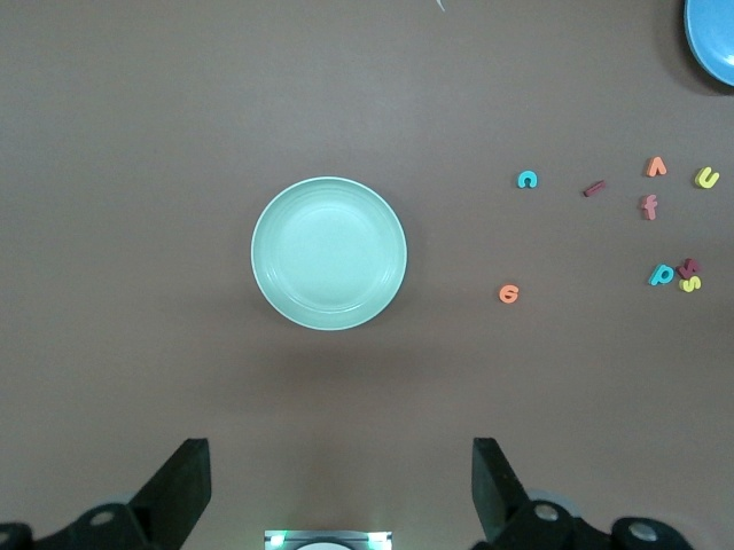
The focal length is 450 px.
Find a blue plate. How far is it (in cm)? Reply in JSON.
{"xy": [329, 251], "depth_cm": 58.3}
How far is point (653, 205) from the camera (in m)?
0.59
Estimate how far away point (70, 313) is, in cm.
59.2
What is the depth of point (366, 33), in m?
0.54
